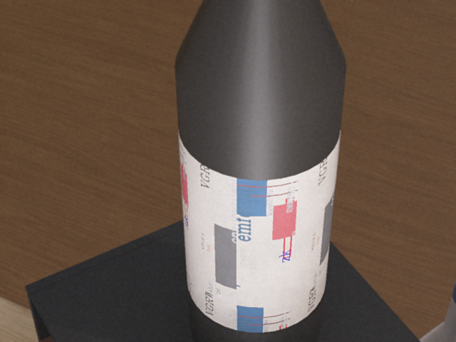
Depth reading at the spot at [205, 201]?
Options: 44 centimeters | 91 centimeters
Answer:
44 centimeters
Depth reading at the spot at [118, 273]?
Options: 33 centimeters | 57 centimeters
Answer:
57 centimeters
Determine the distance from the spot at [404, 143] to the spot at [118, 273].
Options: 183 centimeters | 115 centimeters
Answer:
183 centimeters
Which of these is closer to the viewer: the spot at [87, 28] or the spot at [284, 161]?
Options: the spot at [87, 28] | the spot at [284, 161]
Answer:
the spot at [284, 161]
Report the depth value at the spot at [109, 43].
Options: 580 centimeters | 120 centimeters | 55 centimeters | 264 centimeters
Answer:
264 centimeters
From where this photo was taken, how far away is the spot at [136, 42]?
Options: 580 centimeters | 264 centimeters
Answer:
264 centimeters
